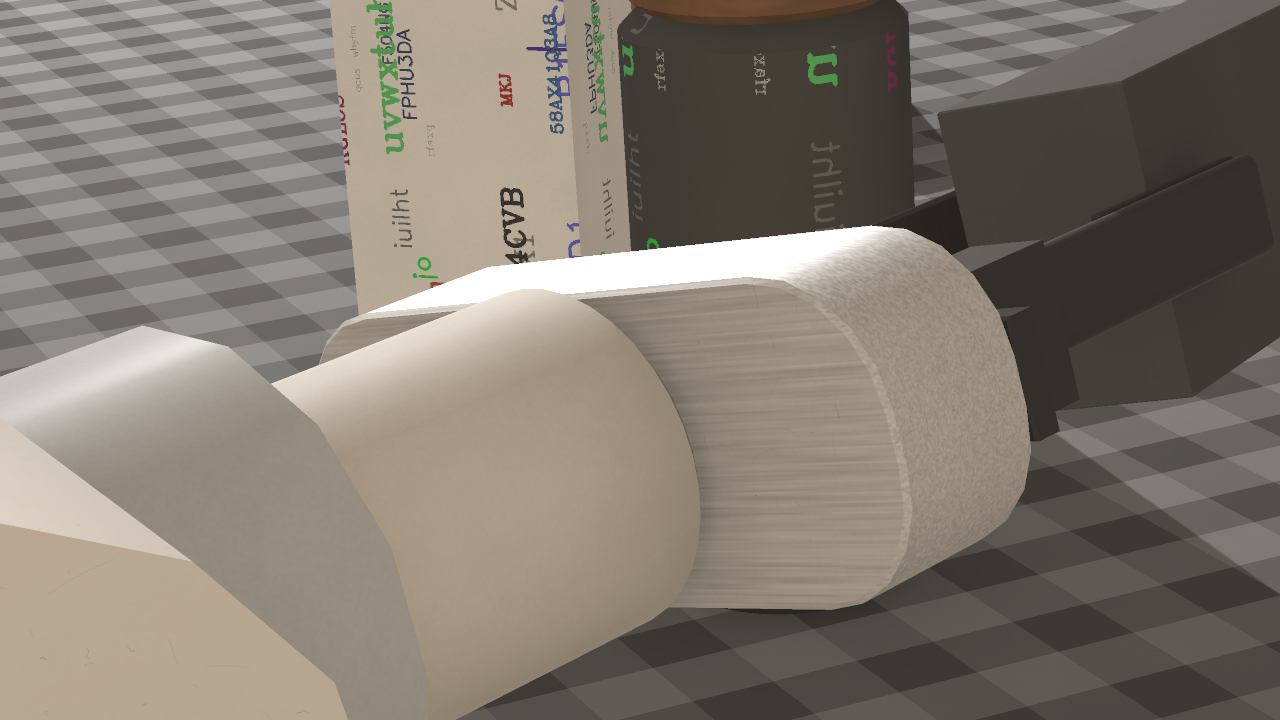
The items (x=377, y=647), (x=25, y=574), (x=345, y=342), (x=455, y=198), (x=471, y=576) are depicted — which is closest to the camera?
(x=25, y=574)

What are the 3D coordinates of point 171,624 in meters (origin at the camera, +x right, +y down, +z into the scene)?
(-0.052, 0.029, 0.341)

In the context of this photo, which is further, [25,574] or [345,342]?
[345,342]

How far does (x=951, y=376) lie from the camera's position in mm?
441

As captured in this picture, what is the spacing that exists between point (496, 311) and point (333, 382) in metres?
0.034

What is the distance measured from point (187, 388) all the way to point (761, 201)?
231mm

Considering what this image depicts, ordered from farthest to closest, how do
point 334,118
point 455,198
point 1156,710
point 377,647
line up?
point 334,118, point 455,198, point 1156,710, point 377,647

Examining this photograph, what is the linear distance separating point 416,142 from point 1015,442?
289mm

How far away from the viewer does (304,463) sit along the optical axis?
0.400 meters

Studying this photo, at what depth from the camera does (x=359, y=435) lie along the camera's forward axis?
427 millimetres

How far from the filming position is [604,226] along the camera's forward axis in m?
0.717

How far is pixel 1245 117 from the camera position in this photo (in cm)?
56.9

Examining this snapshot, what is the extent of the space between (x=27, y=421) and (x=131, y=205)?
62.0 cm

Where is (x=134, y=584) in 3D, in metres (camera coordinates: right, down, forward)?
(-0.055, 0.025, 0.337)

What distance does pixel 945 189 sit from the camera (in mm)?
962

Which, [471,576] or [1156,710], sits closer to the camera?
[471,576]

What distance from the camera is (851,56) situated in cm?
61.3

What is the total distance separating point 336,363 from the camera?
0.447 m

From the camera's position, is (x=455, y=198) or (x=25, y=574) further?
(x=455, y=198)

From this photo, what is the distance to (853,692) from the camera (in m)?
0.613

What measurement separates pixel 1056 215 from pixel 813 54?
8.1 centimetres

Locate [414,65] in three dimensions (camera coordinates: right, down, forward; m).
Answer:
(-0.052, -0.068, 0.706)

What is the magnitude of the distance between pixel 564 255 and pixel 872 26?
0.388 feet
